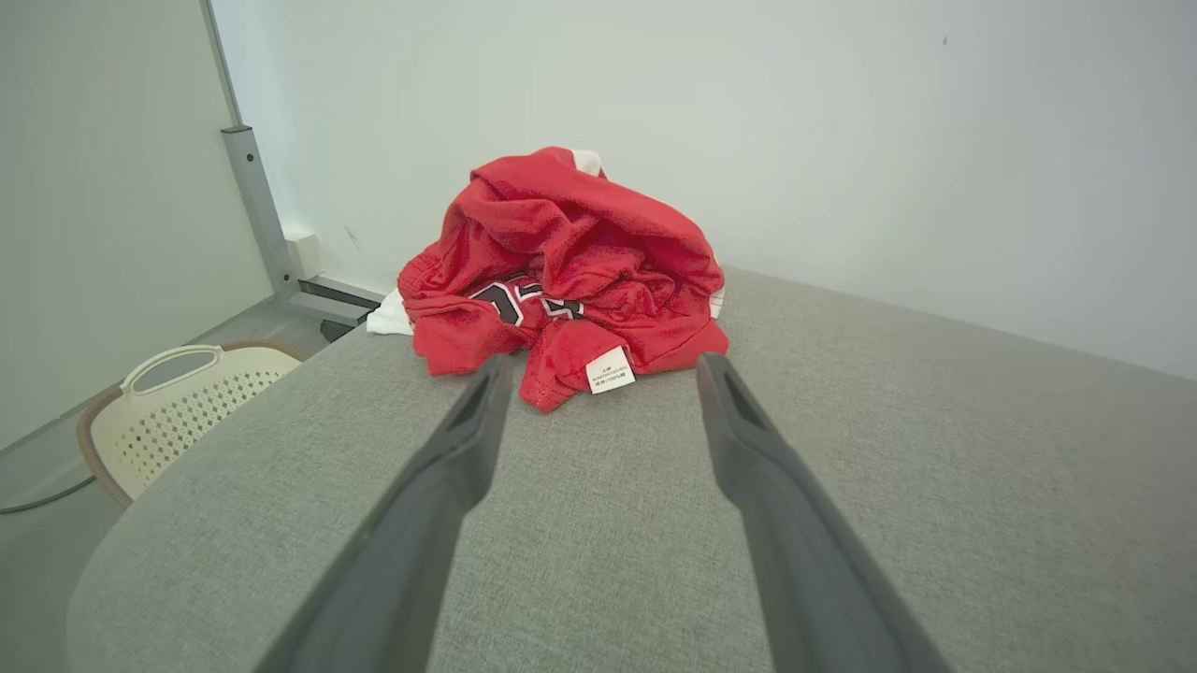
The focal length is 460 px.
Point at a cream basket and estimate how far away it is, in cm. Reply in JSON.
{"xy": [143, 426], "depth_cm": 54.9}
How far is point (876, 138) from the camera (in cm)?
52.8
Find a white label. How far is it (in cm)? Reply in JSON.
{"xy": [609, 370], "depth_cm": 27.0}
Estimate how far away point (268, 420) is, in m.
0.28
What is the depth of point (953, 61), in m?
0.47
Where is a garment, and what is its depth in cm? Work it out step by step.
Pixel: (567, 269)
Edges: (412, 319), (699, 230)
Apparent span = √((699 − 412)² + (319 − 230)²) = 300 px
Actual span ≈ 19.9 cm
Depth = focal length × actual span ÷ apparent span = 460 × 19.9 ÷ 300 = 30.5 cm
